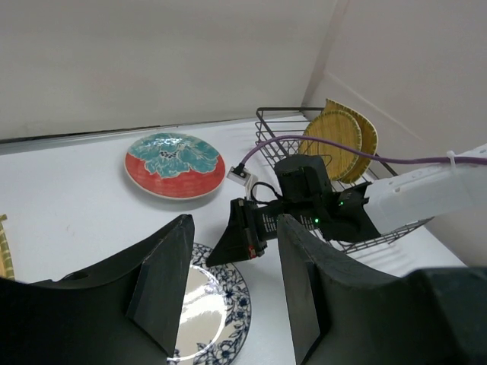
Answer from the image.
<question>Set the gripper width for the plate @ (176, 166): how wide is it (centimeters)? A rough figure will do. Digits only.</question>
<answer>21</answer>
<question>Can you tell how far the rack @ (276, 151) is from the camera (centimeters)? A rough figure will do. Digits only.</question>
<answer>81</answer>
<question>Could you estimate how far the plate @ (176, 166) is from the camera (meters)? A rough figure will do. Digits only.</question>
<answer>0.66</answer>
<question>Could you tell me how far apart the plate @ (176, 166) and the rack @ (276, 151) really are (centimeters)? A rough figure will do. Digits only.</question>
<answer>28</answer>
